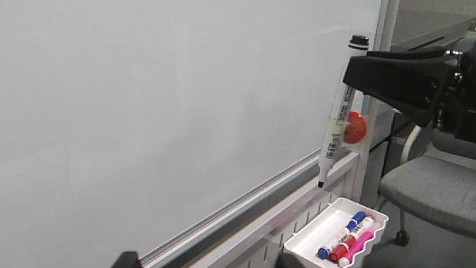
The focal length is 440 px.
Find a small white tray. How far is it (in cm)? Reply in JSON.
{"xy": [305, 243], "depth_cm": 64.6}
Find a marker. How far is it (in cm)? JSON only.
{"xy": [359, 43], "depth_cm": 34.1}
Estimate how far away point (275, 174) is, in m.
0.530
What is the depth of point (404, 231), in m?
1.899
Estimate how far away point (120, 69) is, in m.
0.292
